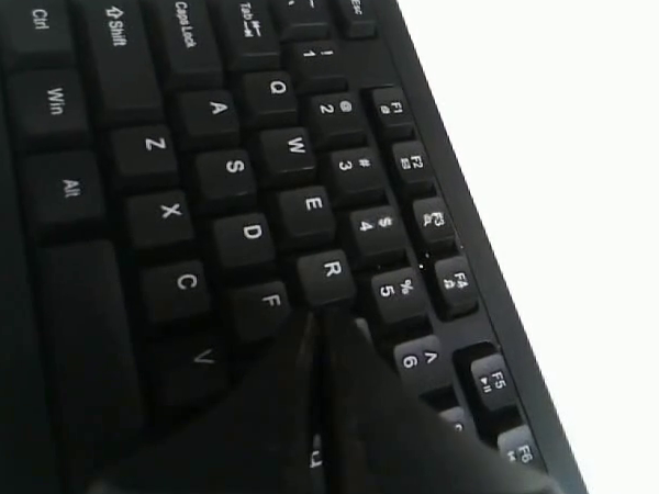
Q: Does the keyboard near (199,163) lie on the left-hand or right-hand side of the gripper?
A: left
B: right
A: A
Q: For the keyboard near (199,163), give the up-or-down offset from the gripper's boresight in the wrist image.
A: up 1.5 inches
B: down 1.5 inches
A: A
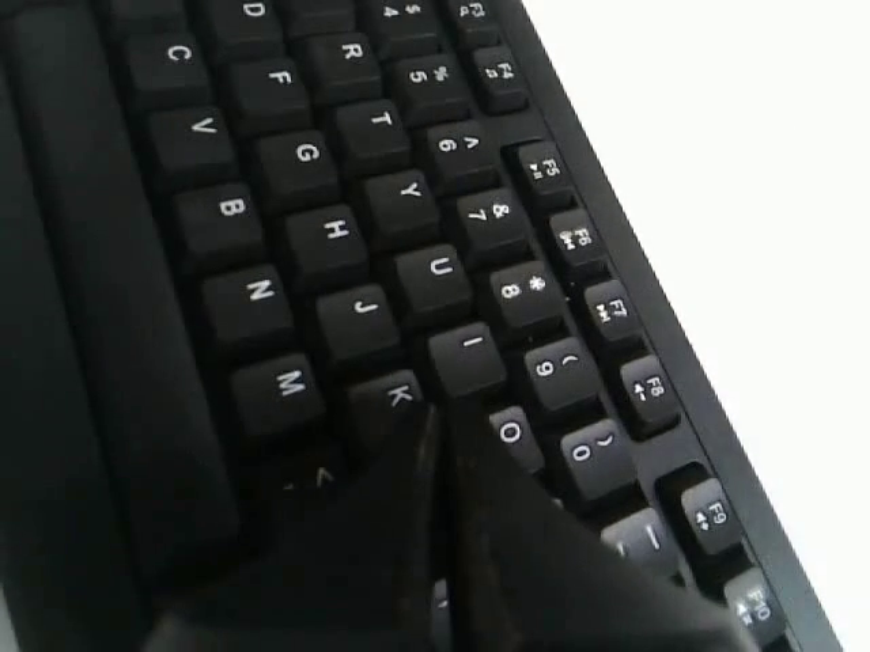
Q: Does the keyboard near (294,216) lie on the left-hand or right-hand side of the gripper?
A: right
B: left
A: B
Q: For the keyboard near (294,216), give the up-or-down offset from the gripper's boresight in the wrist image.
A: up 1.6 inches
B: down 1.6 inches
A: A
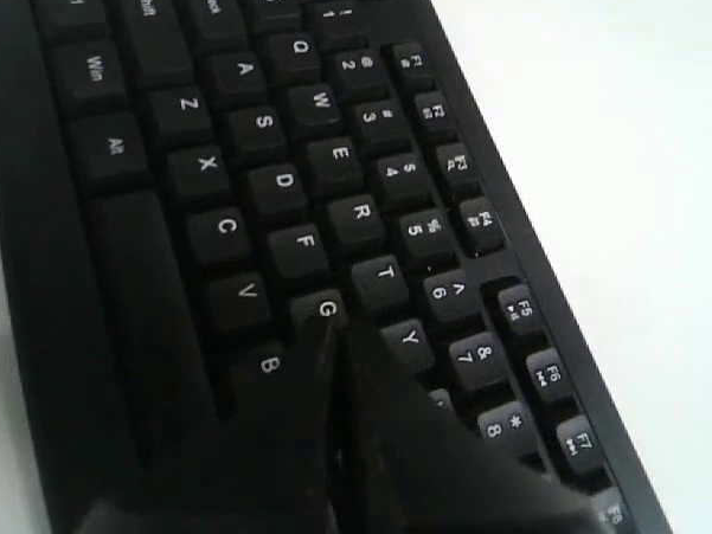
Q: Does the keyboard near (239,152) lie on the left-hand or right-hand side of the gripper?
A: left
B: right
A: A
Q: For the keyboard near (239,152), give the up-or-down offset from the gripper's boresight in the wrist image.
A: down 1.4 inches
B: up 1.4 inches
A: B
